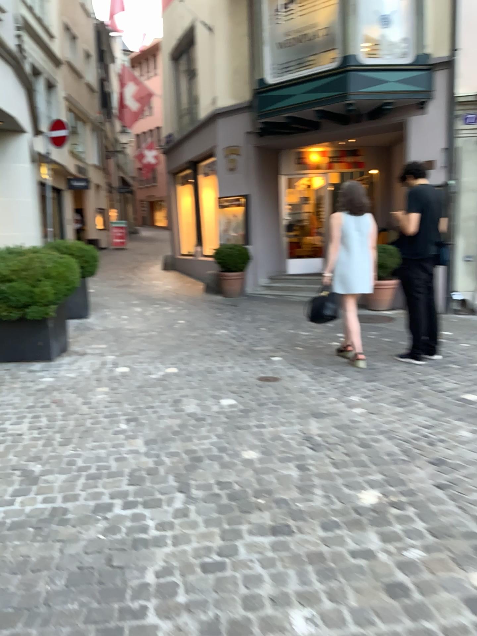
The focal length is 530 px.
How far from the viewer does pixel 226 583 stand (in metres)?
1.94

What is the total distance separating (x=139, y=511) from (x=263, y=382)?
7.22 ft

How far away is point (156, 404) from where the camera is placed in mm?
3938

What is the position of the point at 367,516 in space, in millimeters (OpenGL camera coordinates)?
(584, -923, -2389)

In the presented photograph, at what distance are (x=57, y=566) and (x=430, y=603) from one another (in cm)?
138

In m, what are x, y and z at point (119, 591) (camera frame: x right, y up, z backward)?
(-0.42, -1.00, -1.90)

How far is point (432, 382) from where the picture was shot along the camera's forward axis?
449 centimetres

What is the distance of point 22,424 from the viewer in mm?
3529

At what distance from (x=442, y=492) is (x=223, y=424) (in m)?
1.45

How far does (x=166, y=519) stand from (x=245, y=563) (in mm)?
484

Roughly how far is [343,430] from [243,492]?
104cm

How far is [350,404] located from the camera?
393 cm

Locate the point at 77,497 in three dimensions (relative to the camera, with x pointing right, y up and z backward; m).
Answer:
(-0.78, -0.91, -2.60)

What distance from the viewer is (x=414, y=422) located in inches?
140

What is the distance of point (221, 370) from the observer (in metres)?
4.90

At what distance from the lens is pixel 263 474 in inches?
111

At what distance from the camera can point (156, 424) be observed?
11.6 feet
